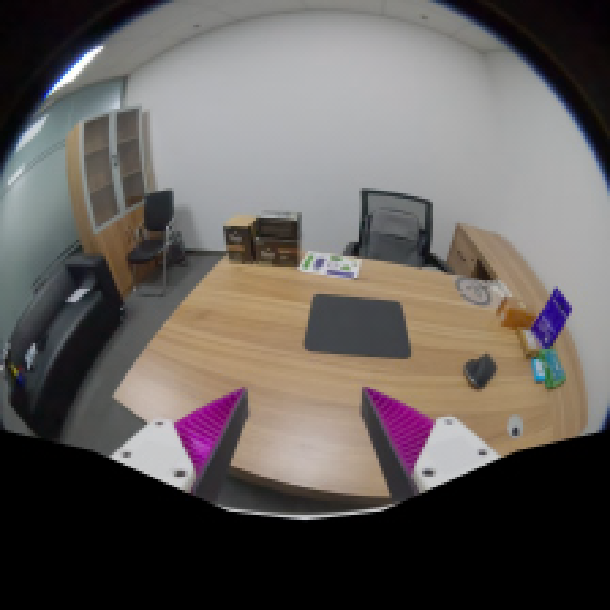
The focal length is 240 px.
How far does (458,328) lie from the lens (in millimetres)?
579

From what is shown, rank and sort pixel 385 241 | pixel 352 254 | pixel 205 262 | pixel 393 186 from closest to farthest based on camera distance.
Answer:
pixel 385 241
pixel 352 254
pixel 393 186
pixel 205 262

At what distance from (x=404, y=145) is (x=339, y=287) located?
1412 mm

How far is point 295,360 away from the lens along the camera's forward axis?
0.515 metres

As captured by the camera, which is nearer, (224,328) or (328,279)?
(224,328)

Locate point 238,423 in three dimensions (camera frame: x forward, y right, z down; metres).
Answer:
(0.132, -0.042, 0.075)

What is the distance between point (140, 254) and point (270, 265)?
5.255 feet

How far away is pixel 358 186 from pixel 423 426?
1.862 meters

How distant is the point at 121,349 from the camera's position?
1.352m

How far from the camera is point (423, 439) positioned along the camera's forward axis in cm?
8.8

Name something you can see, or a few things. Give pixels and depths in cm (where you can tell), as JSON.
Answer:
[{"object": "papers", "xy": [330, 265], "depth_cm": 81.6}, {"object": "box", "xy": [554, 317]}]

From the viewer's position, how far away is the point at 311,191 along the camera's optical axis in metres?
1.765

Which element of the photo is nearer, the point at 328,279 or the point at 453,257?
the point at 328,279

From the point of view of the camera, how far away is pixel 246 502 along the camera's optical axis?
2.384 feet

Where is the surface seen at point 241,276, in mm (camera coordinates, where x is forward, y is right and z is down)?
(762, -211, -91)

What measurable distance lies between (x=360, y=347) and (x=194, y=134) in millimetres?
2192

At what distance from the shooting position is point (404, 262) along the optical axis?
1120mm

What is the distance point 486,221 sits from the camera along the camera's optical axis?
4.825ft
